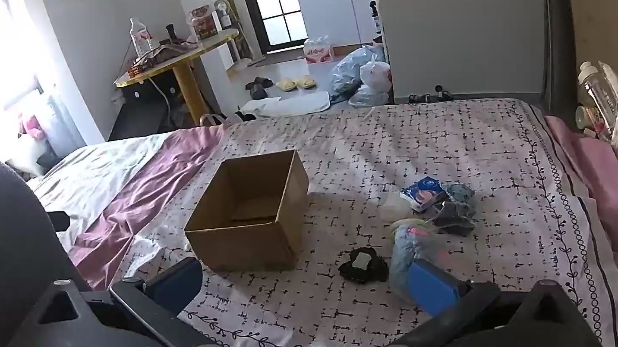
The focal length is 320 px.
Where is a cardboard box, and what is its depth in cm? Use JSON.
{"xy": [229, 210], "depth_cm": 61.0}
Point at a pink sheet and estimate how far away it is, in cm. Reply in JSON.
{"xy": [97, 253], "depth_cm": 62.4}
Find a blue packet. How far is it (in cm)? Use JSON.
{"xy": [423, 192], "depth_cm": 52.1}
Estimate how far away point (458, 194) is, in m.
0.499
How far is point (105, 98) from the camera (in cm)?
164.2
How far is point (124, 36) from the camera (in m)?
1.712
